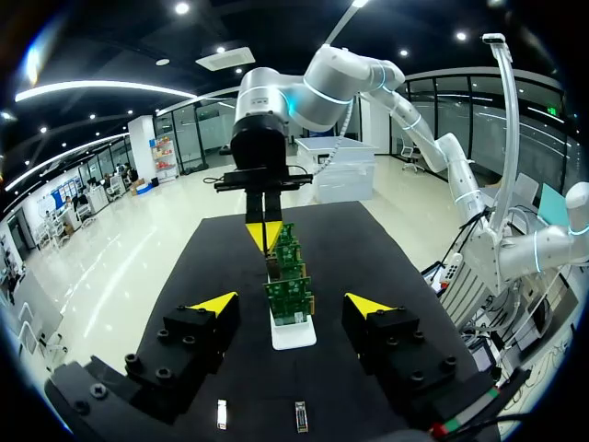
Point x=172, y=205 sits 125.3 in from the camera.
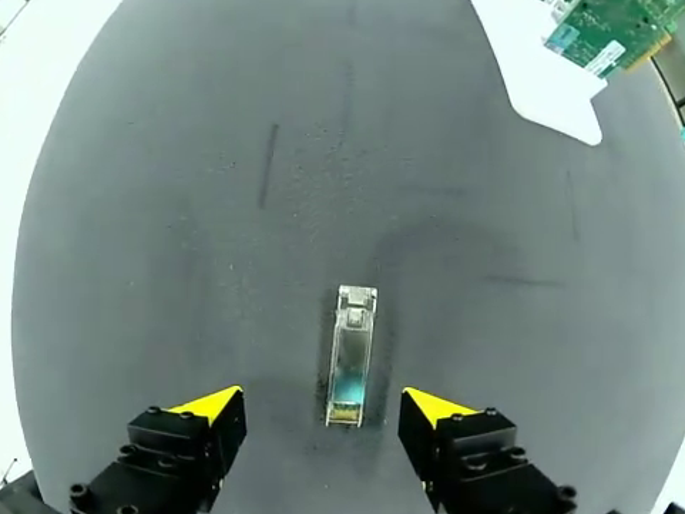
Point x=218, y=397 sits 3.5 in from the camera.
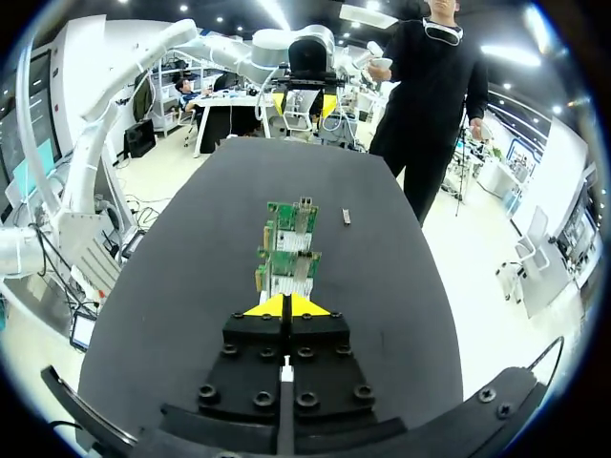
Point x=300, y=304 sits 3.8 in from the camera.
